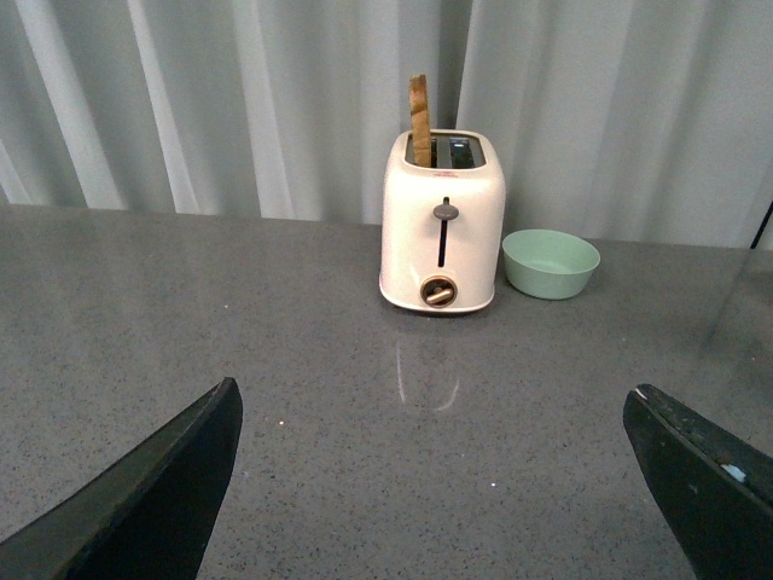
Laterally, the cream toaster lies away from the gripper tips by 47 millimeters right.
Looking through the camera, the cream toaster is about 459 millimeters away.
